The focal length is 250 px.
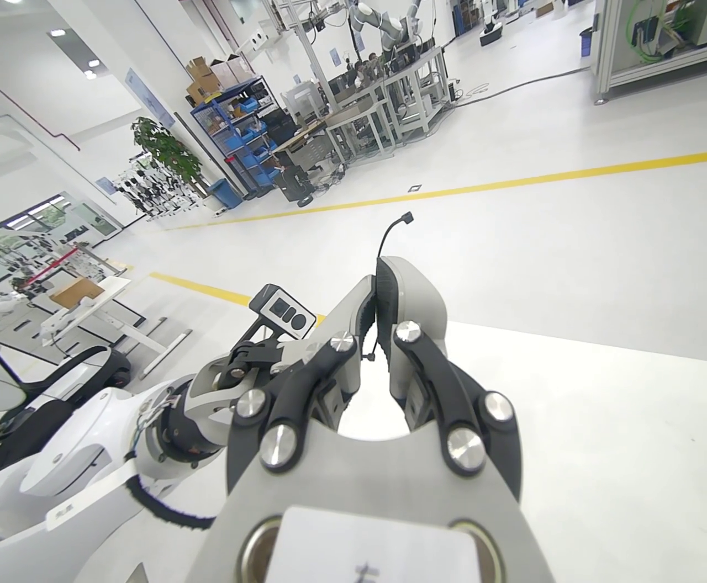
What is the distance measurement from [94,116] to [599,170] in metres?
8.031

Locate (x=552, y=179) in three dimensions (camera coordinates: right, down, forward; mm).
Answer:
(1250, -657, 1727)

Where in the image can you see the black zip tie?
(383, 243)

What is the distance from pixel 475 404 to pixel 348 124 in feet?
14.332

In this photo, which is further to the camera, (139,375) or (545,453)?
(139,375)

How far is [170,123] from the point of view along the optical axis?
4.182m

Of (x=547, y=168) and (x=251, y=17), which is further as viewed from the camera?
(x=251, y=17)

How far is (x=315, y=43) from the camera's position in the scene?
3737 millimetres

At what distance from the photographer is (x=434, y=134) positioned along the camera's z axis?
3372 millimetres

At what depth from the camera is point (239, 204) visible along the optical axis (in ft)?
16.557

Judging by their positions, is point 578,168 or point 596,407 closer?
point 596,407

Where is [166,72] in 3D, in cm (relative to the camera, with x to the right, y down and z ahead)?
(-335.7, -323.3, 395.7)

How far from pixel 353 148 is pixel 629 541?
4.348 m

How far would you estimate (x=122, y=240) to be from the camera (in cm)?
547.2

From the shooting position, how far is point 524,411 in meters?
0.345

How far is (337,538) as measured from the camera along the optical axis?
4.4 centimetres

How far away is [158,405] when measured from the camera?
0.616 feet

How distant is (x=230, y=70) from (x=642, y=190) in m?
5.550
